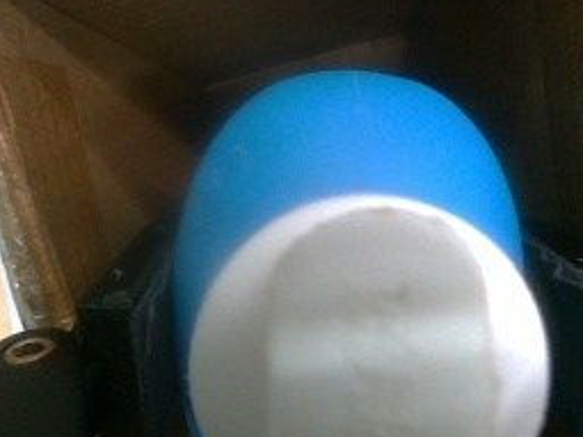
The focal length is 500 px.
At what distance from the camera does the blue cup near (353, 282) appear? 6.2cm
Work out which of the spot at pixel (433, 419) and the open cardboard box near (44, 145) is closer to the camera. the spot at pixel (433, 419)
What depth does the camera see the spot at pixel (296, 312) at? 6.2cm
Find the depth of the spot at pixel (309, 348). 6.2cm
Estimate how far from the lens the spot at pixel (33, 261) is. 7.0cm
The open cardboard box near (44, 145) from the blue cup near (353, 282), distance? 6.2cm
